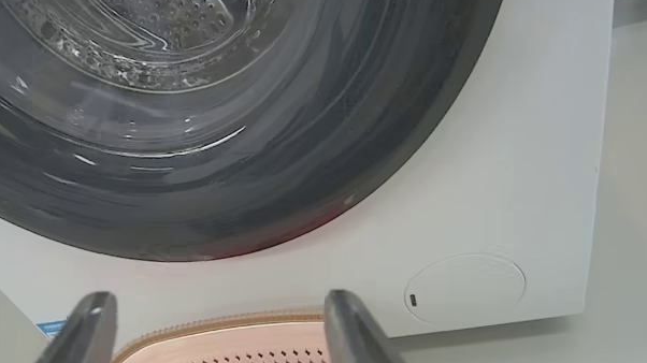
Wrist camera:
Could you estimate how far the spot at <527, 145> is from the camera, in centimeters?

The camera is 46.1 centimeters from the spot at <527, 145>.

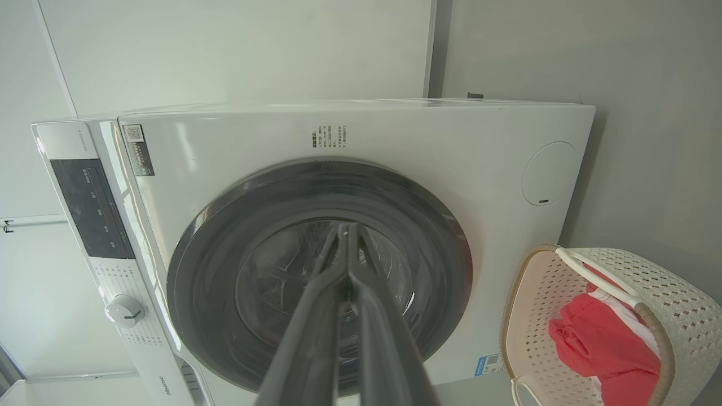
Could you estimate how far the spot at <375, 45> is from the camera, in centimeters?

The camera is 85.3 centimeters from the spot at <375, 45>.

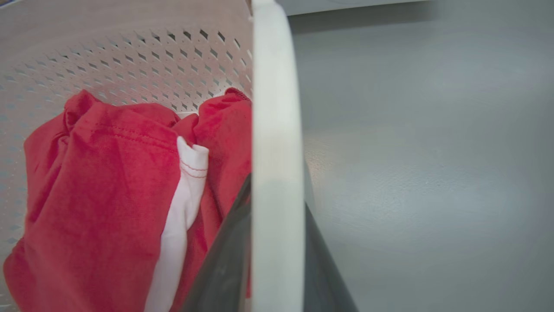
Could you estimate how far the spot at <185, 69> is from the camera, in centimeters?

The camera is 17.3 centimeters from the spot at <185, 69>.

